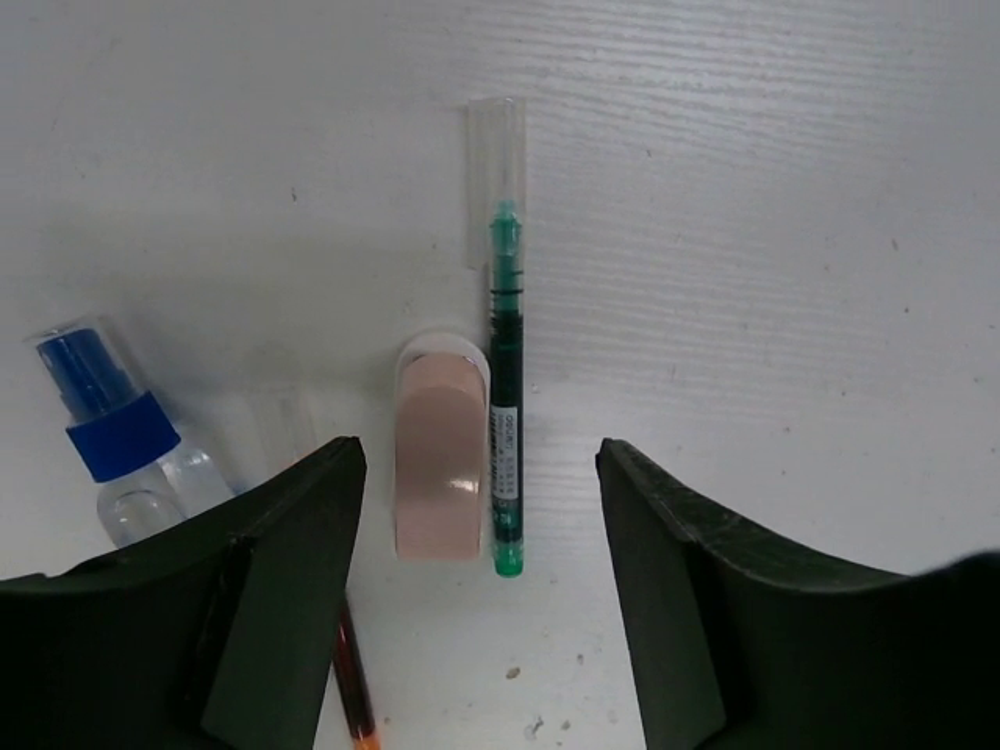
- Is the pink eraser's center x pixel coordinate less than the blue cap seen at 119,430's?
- no
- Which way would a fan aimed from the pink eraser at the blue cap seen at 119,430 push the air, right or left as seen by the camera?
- left
